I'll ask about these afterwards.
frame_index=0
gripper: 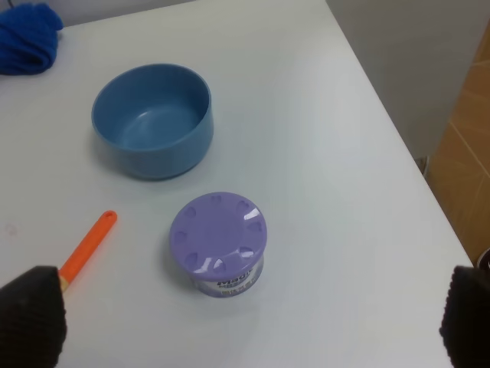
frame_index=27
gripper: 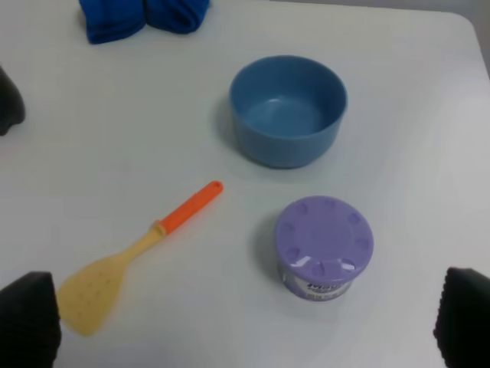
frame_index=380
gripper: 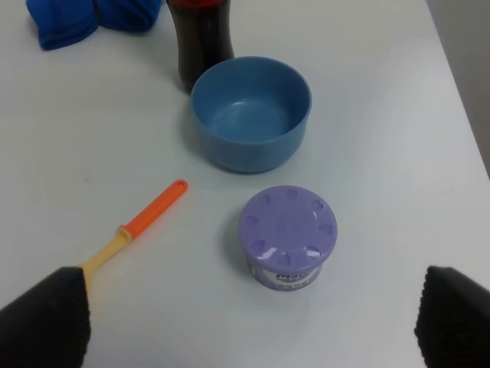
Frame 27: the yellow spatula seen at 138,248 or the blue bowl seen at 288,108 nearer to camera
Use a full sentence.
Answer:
Comparing how far the yellow spatula seen at 138,248 and the blue bowl seen at 288,108 are from the camera, the nearer is the yellow spatula.
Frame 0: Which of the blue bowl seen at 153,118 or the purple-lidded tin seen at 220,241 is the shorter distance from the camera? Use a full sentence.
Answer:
Measured from the camera, the closer of the blue bowl seen at 153,118 and the purple-lidded tin seen at 220,241 is the purple-lidded tin.
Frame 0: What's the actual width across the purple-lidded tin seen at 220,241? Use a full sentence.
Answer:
For the purple-lidded tin seen at 220,241, the width is 7.5 centimetres.
